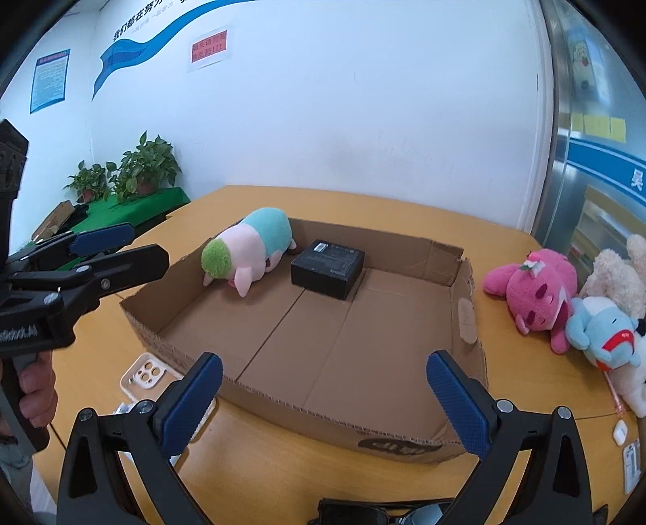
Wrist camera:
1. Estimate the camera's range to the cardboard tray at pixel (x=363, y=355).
Roughly 0.31 m from the viewpoint.
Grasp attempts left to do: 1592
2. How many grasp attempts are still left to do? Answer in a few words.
1592 grasp attempts
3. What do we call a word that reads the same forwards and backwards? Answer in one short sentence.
It is called a palindrome.
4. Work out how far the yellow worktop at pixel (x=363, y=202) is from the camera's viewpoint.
Somewhere near 0.83 m.
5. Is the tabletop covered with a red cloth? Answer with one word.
No
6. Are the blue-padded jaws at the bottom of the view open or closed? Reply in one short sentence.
The jaws are open.
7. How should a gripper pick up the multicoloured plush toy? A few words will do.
Gently, around its soft body
